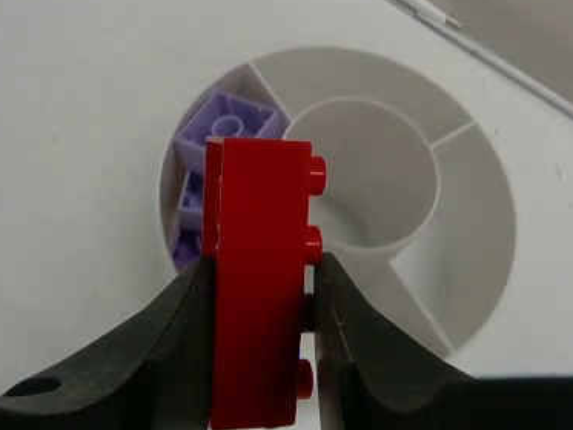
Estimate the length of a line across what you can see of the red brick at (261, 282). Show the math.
True size: about 6.3 cm
Edge pixels: (256, 427), (266, 139)
Size in the image = sqrt((266 - 256)^2 + (427 - 139)^2) = 288 px
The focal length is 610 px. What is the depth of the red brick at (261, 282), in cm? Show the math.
Distance from the camera = focal length * true size / size in the image = 610 * 6.3 / 288 = 13.3 cm
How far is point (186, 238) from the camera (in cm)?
24.3
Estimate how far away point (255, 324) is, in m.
0.132
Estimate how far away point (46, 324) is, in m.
0.297
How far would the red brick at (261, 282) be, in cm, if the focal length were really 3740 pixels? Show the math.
Distance from the camera = focal length * true size / size in the image = 3740 * 6.3 / 288 = 81.8 cm
